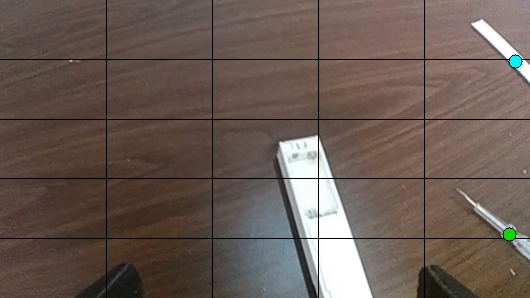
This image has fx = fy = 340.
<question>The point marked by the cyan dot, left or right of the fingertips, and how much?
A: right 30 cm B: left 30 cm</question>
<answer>A</answer>
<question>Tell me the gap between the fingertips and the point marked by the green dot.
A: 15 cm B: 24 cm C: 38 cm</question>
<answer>B</answer>
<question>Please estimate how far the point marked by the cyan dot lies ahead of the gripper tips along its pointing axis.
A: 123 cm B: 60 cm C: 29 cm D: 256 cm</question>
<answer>C</answer>
